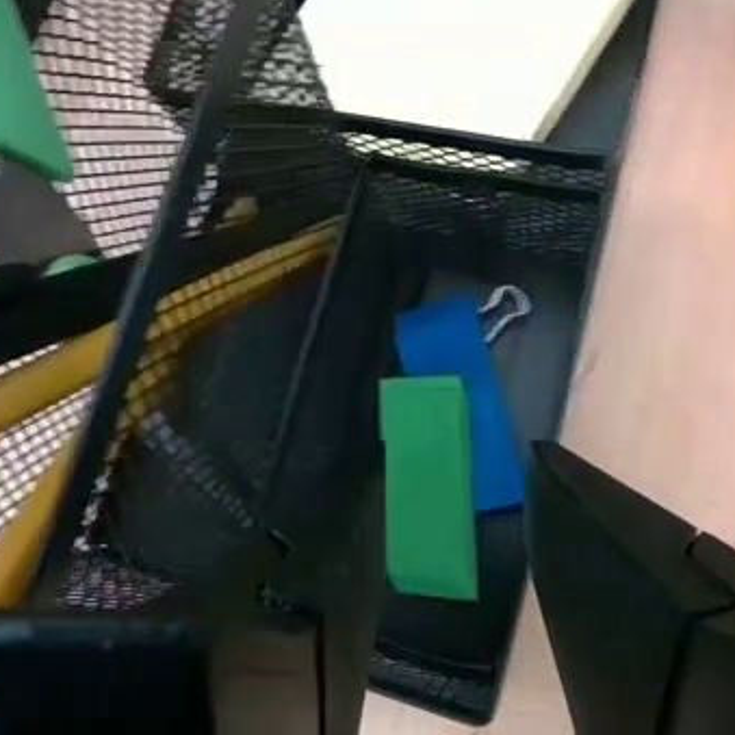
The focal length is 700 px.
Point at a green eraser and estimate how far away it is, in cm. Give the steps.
Pixel: (432, 530)
Edges: (422, 379), (433, 595)
Apparent size = √((433 − 422)² + (595 − 379)²) = 216 px
True size ≈ 4.9 cm
Distance from the camera = focal length × true size ÷ apparent size = 700 × 4.9 ÷ 216 = 15.9 cm
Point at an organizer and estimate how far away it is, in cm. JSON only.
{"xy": [295, 213], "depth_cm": 14.2}
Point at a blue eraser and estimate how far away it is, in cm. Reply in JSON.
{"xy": [441, 345], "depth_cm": 17.1}
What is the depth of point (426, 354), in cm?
17.1
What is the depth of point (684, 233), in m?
0.179
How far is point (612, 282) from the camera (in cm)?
17.9
